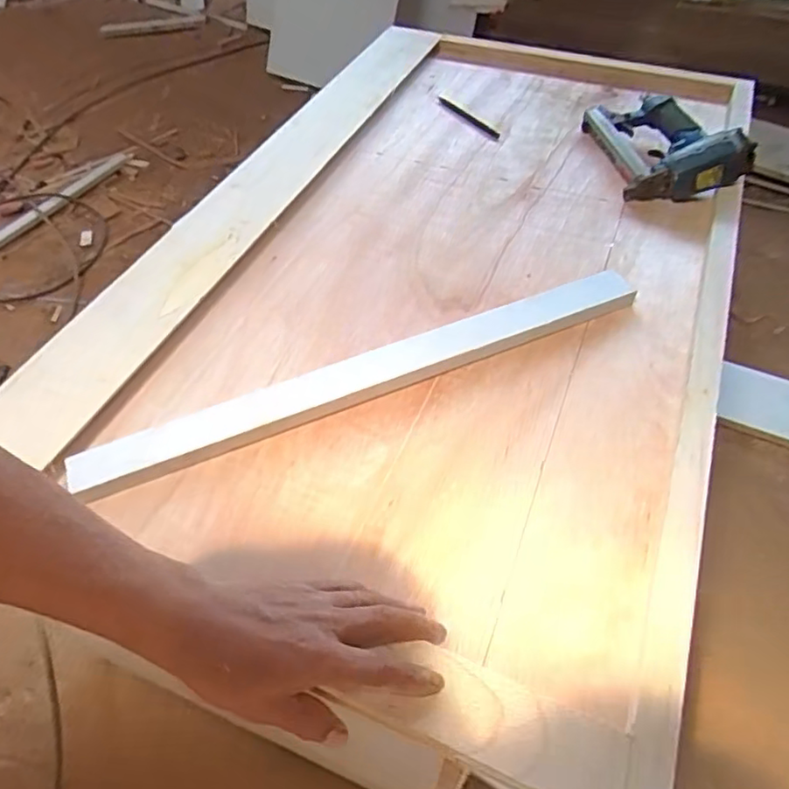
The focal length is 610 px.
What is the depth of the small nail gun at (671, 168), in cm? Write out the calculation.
Endpoints: (597, 144), (756, 144)
Physical size: about 19.8 cm
Apparent size = 756 - 597 = 159 px
Depth = focal length * physical size / apparent size = 610 * 19.8 / 159 = 76.0 cm
